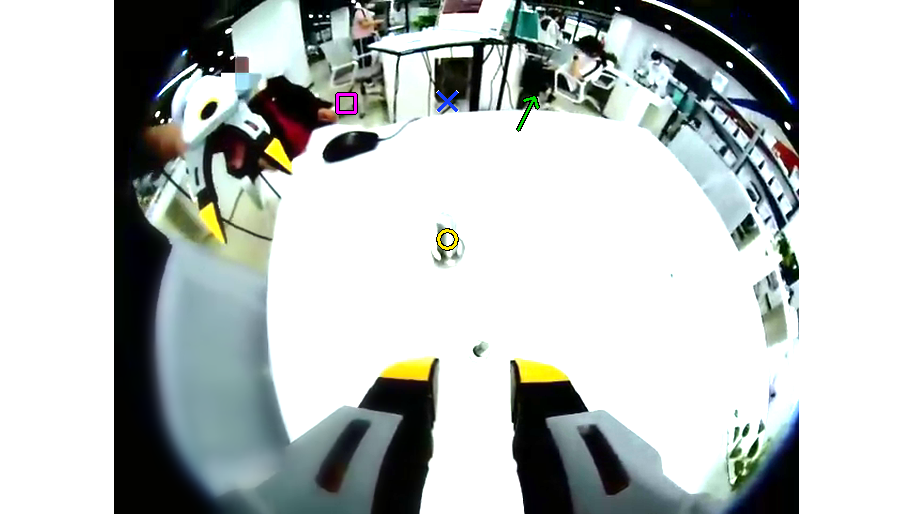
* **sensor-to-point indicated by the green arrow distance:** 152.1 cm
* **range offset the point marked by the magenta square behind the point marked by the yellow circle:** 159.6 cm
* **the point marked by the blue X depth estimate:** 179.8 cm
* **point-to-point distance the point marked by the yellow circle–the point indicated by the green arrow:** 200.9 cm
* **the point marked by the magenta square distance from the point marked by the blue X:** 115.1 cm
